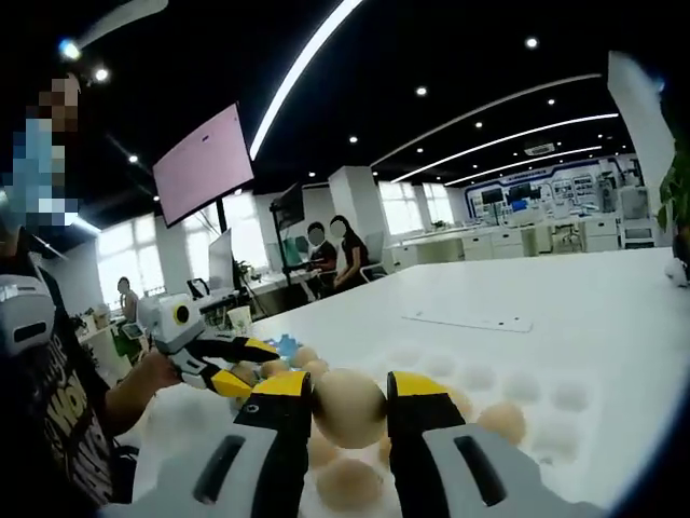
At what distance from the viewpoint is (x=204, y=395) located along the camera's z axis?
11.59 inches

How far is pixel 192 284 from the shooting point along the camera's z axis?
2056 millimetres

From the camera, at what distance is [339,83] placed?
6.872 ft

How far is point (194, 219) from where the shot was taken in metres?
3.967

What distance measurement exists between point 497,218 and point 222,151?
5749 millimetres

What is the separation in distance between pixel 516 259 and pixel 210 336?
38.47 inches

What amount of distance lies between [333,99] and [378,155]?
2.123 meters

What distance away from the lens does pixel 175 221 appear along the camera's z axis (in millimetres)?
842

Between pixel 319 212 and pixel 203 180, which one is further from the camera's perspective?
pixel 319 212

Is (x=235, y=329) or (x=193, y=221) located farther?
(x=193, y=221)

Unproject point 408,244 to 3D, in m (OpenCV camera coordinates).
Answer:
(0.888, -0.342, 3.344)

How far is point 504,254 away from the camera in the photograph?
2117mm

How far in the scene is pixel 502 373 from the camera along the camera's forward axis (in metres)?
0.210

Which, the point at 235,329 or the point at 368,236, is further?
the point at 368,236

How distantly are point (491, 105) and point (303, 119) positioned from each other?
9.794 feet

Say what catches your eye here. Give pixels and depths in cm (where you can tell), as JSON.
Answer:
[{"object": "egg", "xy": [349, 409], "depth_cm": 8.5}, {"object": "white tray", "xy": [539, 404]}]

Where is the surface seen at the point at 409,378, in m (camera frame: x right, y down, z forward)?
(0.027, 0.051, 0.093)

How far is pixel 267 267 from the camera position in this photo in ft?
14.987
